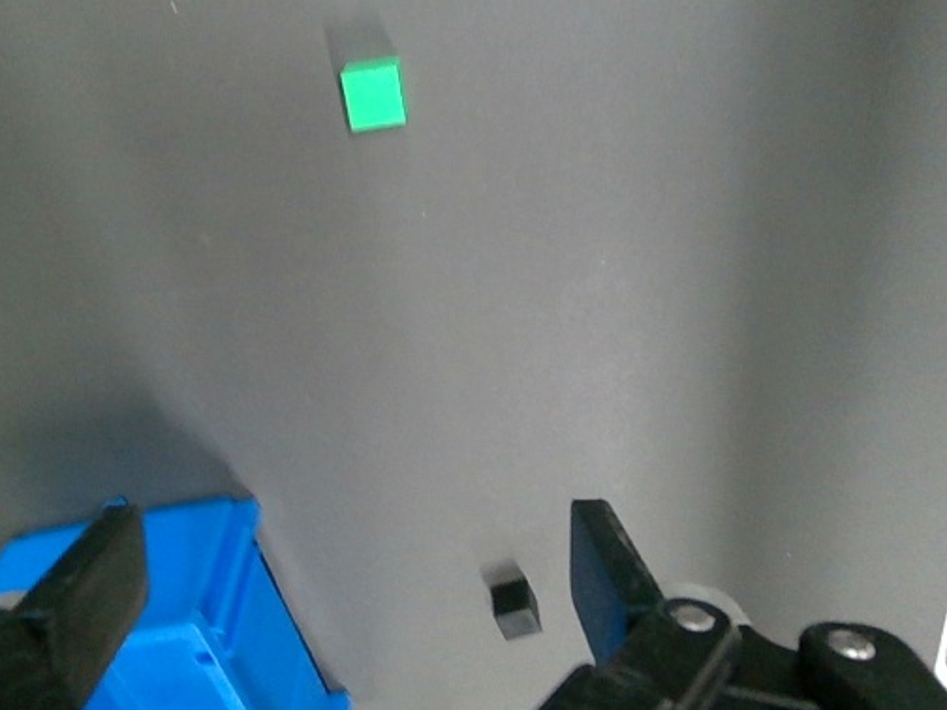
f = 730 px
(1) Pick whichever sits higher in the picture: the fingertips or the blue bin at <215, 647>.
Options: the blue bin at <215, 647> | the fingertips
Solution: the fingertips
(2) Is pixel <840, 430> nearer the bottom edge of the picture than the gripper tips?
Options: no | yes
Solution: no
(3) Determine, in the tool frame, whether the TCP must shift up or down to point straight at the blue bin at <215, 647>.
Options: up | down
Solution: down
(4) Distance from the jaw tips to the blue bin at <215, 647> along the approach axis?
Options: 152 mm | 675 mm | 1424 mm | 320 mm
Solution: 320 mm
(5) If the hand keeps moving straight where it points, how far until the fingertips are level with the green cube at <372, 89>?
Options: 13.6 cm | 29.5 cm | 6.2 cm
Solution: 29.5 cm
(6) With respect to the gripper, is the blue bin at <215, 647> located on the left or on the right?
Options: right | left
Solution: left
